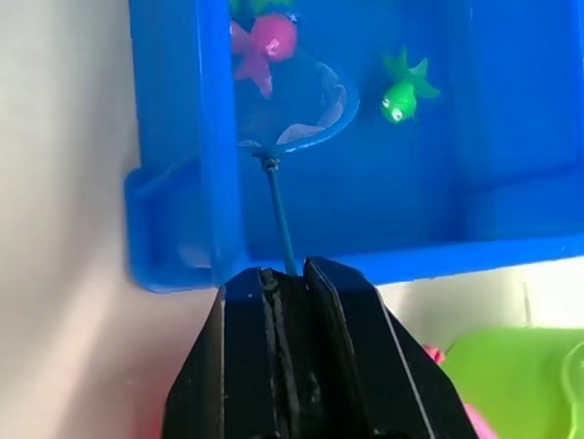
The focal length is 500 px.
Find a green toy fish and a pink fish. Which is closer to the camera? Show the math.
Green toy fish: pixel (399, 102), depth ≈ 23.6 cm
Pink fish: pixel (270, 42), depth ≈ 19.5 cm
Compare the depths: 19.5 < 23.6
Answer: pink fish
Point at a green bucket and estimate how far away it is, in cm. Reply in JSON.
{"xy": [565, 395], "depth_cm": 20.9}
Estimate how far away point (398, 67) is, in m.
0.241
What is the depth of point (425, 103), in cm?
25.3
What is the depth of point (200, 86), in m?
0.128
